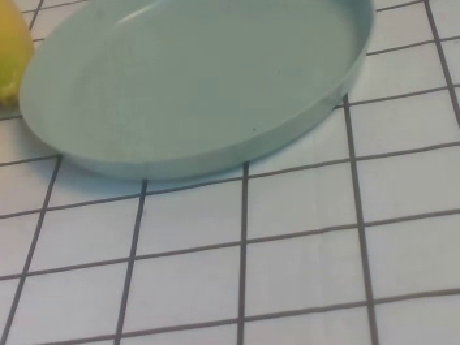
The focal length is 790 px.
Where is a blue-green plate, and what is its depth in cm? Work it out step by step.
Position in the image: (198, 67)
Opposite edges: (27, 123), (372, 9)
Size in pixels = √((372 − 27)² + (123 − 9)²) = 363 px
True size ≈ 18.9 cm
Distance from the camera = focal length × true size ÷ size in pixels = 790 × 18.9 ÷ 363 = 41.1 cm
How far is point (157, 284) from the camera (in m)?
0.328
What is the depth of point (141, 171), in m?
0.362
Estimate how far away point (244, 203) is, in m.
0.353
